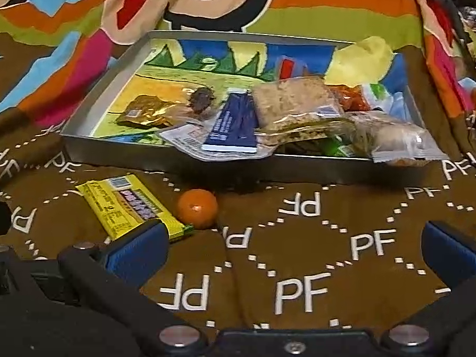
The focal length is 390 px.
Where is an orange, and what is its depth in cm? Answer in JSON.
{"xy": [198, 209], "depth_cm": 28.9}
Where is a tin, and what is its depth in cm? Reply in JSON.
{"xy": [97, 145], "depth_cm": 33.9}
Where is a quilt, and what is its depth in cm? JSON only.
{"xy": [317, 291], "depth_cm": 21.6}
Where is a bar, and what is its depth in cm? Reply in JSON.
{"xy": [134, 205], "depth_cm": 27.6}
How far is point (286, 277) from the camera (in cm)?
22.9
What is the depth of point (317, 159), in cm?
32.8
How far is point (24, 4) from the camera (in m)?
0.620
